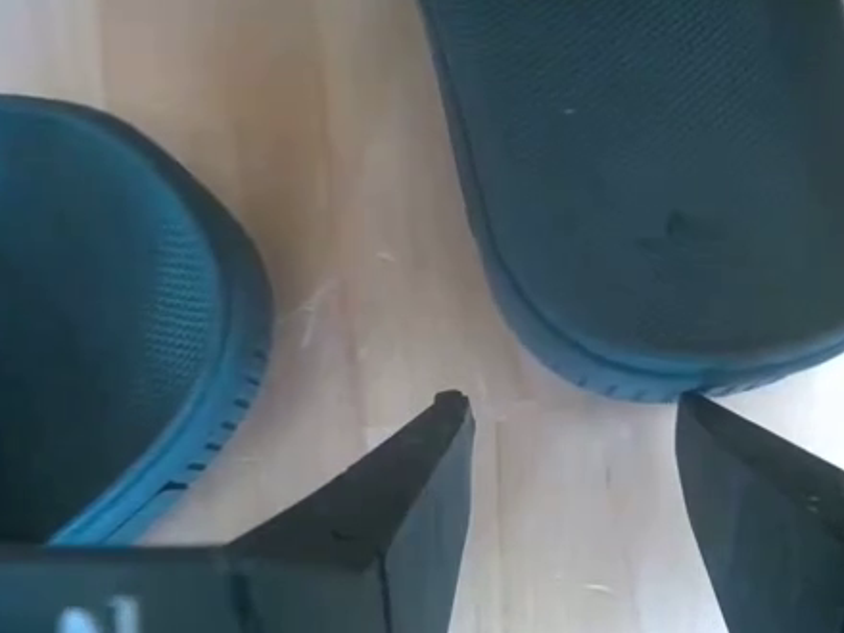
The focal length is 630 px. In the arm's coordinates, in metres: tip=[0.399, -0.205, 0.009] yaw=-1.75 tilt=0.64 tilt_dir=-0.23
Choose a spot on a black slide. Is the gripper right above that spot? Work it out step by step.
Black slide: at (674, 165)
Spot straight below the gripper: (559, 454)
Offset right in the image ≈ 0.021 m
Offset up in the image ≈ 0.053 m
Image right, in the arm's axes = (cos(yaw), sin(yaw)) = (cos(-1.75), sin(-1.75)) = (-0.178, -0.984)
Image up, in the arm's axes = (-sin(yaw), cos(yaw)) = (0.984, -0.178)
Move = offset right × image right + offset up × image up = 0.021 × (-0.178, -0.984) + 0.053 × (0.984, -0.178) = (0.048, -0.030) m
Target = tip + move = (0.399, -0.205) + (0.048, -0.030) = (0.447, -0.235) m
Length of the move = √(0.048² + (-0.030)²) = 0.057 m
Lined up (within 0.02 m)? 0.057 ≥ 0.02, so no
